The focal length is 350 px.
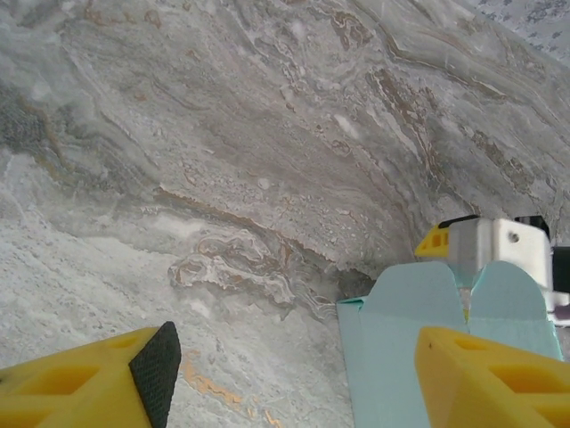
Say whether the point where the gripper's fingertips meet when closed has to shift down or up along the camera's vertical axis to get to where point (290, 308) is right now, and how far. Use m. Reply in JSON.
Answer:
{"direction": "down", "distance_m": 0.045}

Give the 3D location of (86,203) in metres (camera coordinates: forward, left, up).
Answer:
(0.247, 0.144, 0.008)

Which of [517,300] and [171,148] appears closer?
[517,300]

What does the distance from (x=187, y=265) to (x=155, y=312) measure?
4.0cm

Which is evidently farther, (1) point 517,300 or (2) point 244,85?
(2) point 244,85

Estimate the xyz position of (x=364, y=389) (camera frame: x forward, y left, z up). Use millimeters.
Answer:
(276, -60, -139)

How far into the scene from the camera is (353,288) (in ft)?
1.066

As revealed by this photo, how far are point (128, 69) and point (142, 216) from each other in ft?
0.393

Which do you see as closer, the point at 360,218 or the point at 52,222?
the point at 52,222

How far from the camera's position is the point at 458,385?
70 millimetres

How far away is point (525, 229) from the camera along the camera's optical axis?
207mm

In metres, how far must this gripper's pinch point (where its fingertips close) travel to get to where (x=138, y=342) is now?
0.039

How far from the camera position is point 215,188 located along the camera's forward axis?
28.8 cm

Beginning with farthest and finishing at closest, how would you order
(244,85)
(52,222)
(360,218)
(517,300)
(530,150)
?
(530,150) > (360,218) > (244,85) > (52,222) > (517,300)

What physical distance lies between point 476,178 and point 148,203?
1.231ft

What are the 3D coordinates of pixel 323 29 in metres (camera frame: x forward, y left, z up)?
(0.371, -0.037, 0.197)

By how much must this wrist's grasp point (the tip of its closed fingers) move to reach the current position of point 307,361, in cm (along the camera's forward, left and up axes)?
(19.9, -1.4, -8.8)

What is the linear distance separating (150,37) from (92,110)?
0.083 m

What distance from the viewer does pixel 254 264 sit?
0.950 ft

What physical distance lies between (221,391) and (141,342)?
0.688 feet

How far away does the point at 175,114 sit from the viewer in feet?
0.938

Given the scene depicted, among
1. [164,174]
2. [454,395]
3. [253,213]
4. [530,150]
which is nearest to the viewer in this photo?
[454,395]

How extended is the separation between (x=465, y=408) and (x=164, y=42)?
32.4cm

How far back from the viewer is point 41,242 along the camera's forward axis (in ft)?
0.758

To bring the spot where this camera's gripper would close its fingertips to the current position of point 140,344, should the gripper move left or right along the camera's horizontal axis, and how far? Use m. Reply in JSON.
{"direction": "left", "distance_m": 0.034}

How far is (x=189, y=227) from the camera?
273mm

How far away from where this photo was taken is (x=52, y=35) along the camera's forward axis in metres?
0.259
